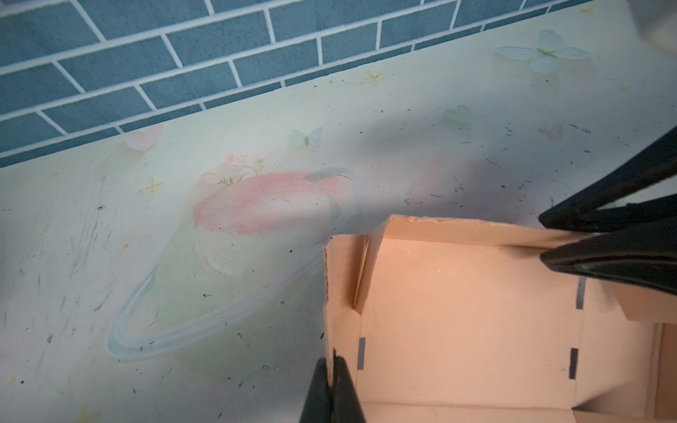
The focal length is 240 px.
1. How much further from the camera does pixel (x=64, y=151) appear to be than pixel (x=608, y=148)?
7.8 centimeters
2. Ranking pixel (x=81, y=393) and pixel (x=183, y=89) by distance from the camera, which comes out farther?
Pixel (x=183, y=89)
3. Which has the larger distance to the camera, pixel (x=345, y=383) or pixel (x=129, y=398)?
Pixel (x=129, y=398)
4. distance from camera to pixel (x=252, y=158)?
30.2 centimeters
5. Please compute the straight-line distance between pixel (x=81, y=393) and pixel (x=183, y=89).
34.6 centimeters
